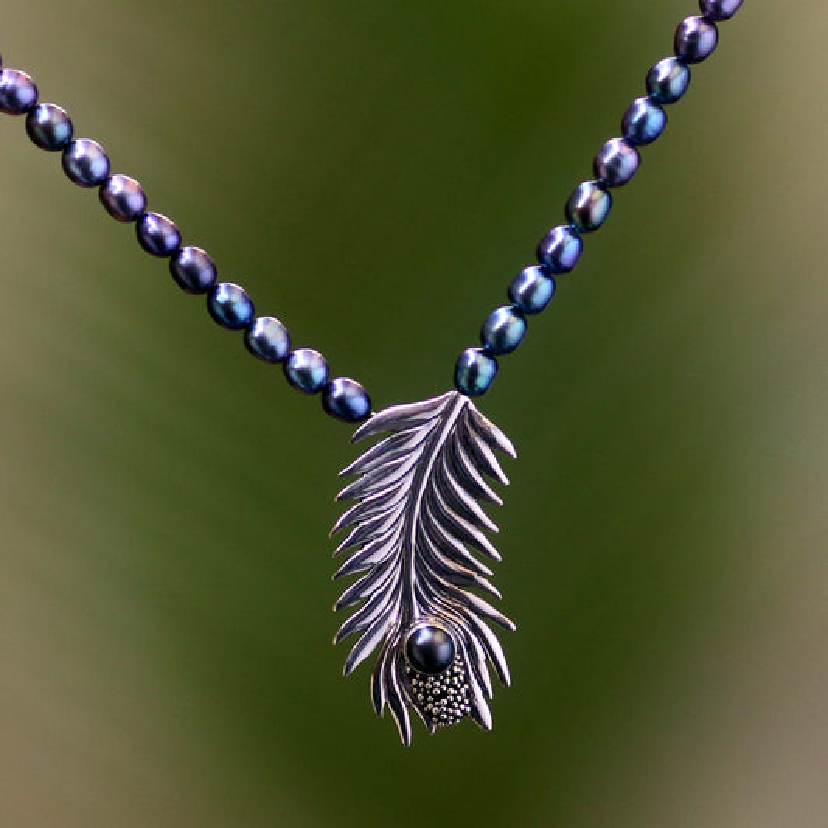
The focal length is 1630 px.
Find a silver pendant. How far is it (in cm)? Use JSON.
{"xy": [424, 563], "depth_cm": 23.3}
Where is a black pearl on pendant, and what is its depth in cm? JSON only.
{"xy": [429, 650], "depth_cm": 22.8}
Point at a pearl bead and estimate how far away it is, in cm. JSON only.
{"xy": [474, 372], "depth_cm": 22.8}
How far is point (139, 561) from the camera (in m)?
0.24
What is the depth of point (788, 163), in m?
0.25
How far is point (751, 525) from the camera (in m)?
0.25
